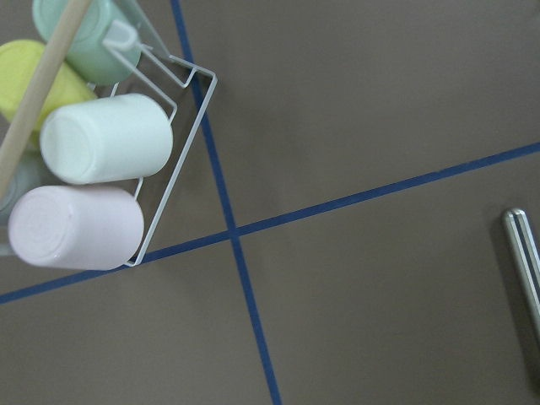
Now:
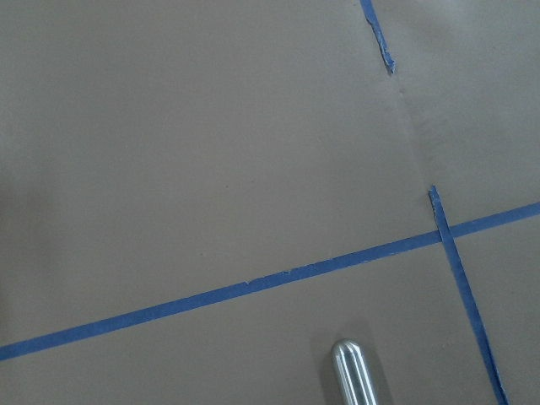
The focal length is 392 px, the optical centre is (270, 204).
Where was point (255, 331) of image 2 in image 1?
[444, 204]
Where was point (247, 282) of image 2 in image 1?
[437, 171]
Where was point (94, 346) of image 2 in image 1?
[335, 215]
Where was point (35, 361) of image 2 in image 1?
[298, 225]
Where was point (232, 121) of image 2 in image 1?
[419, 53]
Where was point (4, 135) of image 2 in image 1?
[255, 72]
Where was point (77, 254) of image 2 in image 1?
[317, 155]
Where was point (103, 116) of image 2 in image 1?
[323, 54]
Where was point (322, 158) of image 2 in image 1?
[490, 78]
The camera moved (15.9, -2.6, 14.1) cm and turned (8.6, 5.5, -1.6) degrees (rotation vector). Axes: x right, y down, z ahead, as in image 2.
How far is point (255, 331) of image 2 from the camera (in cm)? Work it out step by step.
Same point in image 1: (444, 204)
Lens distortion: small
Corrected for the turn = (444, 204) rotated by (-8.6, -5.5, 1.6) degrees = (402, 266)
Parallax in x = 402 - 255 = 147 px
Pixels from centre = 402 - 270 = 132 px
Depth = (focal length · move right - pixels from centre · move ahead) / parallax = (392 · 15.9 - 132 · 14.1) / 147 = (6232.8 - 1861.2) / 147 = 4371.6 / 147 = 29.7 cm
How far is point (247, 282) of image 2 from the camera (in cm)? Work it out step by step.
Same point in image 1: (437, 171)
Lens distortion: small
Corrected for the turn = (437, 171) rotated by (-8.6, -5.5, 1.6) degrees = (394, 234)
Parallax in x = 394 - 247 = 147 px
Pixels from centre = 394 - 270 = 124 px
Depth = (focal length · move right - pixels from centre · move ahead) / parallax = (392 · 15.9 - 124 · 14.1) / 147 = (6232.8 - 1748.4) / 147 = 4484.4 / 147 = 30.5 cm
